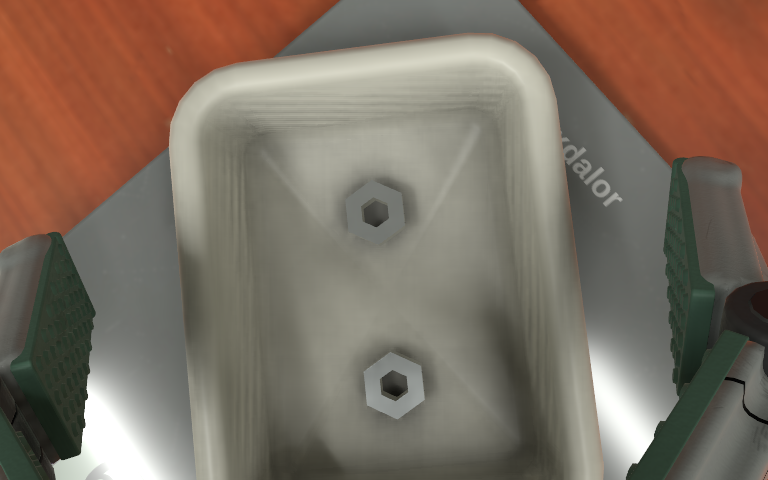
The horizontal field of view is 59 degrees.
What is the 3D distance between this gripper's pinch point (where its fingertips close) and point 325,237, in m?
0.047

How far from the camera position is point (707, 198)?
130 mm

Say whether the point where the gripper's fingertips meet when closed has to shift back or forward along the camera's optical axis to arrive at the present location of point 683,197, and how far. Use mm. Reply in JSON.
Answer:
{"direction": "back", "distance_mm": 25}

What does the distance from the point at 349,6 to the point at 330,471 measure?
0.143 m

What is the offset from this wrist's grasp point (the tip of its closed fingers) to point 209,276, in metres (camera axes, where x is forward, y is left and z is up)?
(0.012, 0.040, -0.009)

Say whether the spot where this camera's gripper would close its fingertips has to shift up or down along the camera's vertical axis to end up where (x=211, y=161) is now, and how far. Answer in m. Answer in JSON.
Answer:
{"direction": "up", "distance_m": 0.021}

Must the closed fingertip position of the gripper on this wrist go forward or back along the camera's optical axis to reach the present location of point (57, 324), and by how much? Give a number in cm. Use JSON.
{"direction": "back", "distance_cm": 2.4}

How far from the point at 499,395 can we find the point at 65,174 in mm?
164

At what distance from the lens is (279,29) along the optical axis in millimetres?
232

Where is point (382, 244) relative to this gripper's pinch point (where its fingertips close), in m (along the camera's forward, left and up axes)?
(0.043, -0.004, -0.002)

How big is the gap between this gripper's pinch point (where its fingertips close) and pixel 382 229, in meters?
0.037

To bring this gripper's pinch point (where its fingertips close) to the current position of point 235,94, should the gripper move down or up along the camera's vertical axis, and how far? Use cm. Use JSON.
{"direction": "up", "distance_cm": 3.7}

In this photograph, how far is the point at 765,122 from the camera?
0.718 ft

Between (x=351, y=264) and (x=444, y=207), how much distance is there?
0.033 m

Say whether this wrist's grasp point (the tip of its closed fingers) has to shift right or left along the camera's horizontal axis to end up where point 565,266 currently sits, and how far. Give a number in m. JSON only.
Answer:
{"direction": "right", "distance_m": 0.048}

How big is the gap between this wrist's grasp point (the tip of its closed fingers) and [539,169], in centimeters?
4.6

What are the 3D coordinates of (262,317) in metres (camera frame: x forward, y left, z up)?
(0.200, 0.036, -0.023)

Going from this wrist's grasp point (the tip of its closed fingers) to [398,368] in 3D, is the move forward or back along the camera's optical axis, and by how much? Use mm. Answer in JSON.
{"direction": "forward", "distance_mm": 34}

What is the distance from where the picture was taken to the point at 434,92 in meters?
0.185

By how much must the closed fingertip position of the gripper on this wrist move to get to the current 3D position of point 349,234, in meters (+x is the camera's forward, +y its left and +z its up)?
(0.045, 0.006, 0.001)
